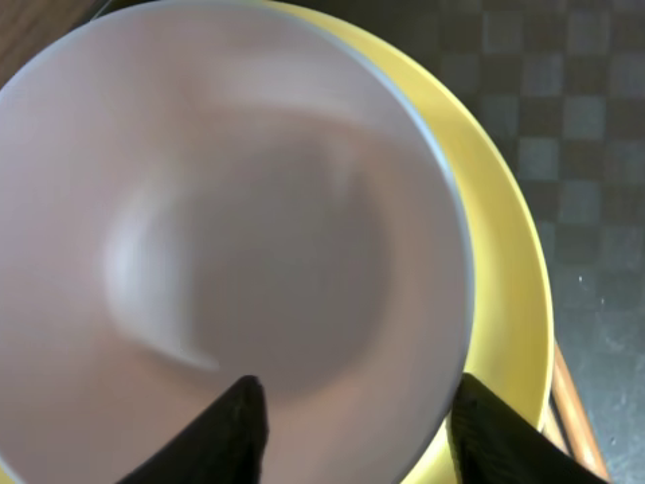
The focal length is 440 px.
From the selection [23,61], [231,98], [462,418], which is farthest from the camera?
[23,61]

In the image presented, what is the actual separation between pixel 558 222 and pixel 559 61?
0.048m

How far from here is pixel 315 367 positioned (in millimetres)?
130

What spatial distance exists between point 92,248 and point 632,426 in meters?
0.167

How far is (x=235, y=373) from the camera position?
0.134m

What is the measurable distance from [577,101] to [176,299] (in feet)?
0.440

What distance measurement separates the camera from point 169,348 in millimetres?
135

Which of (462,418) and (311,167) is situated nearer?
(462,418)

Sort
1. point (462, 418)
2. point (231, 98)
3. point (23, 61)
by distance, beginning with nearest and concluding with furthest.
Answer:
point (462, 418), point (231, 98), point (23, 61)

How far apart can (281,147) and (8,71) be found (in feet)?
0.374

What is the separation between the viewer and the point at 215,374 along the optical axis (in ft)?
0.442

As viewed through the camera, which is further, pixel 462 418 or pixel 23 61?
pixel 23 61

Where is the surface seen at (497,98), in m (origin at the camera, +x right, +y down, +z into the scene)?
(0.053, -0.043, 0.129)

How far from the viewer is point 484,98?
13.0cm

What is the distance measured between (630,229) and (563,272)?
2.3 cm

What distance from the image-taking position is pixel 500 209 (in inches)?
4.31

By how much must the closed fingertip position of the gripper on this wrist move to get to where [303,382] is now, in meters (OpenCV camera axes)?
(-0.011, 0.008, 0.035)

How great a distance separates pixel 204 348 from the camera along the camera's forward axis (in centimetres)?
13.5

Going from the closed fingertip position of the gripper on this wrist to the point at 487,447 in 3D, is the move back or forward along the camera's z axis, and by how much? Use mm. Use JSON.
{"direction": "back", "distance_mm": 33}

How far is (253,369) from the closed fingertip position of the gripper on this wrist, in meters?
0.047

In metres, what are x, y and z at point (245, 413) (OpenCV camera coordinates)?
(-0.014, 0.032, 0.081)

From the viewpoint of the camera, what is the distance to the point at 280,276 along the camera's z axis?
0.432ft

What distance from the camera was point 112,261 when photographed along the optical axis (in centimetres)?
13.2

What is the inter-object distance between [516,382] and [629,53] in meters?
0.101

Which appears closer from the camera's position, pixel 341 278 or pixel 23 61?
pixel 341 278

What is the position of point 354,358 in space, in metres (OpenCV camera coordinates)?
(0.009, 0.034, 0.126)

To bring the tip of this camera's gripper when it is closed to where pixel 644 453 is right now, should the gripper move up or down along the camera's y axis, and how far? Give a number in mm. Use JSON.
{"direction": "down", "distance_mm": 29}
